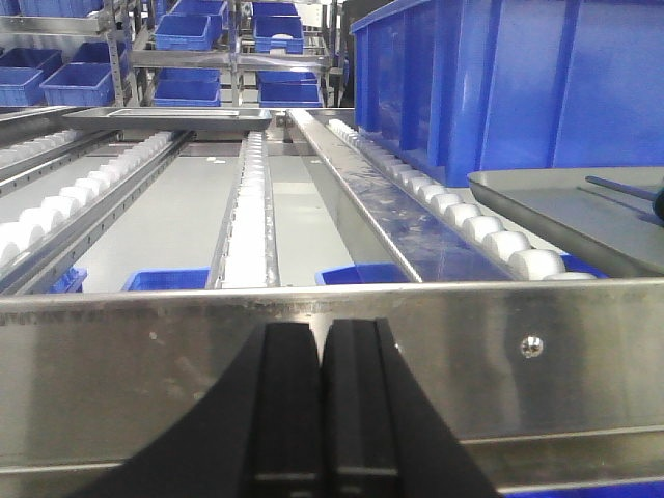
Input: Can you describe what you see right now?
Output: I see a metal rack with rows of white rollers in front of my dark gripper, with a grey tray on the right and blue plastic bins on and behind the rack.
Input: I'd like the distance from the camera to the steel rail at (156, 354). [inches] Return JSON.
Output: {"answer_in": 7.0}
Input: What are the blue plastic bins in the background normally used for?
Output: Storing and carrying items.
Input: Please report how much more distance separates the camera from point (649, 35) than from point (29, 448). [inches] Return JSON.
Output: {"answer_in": 9.2}
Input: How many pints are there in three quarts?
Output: Six pints.
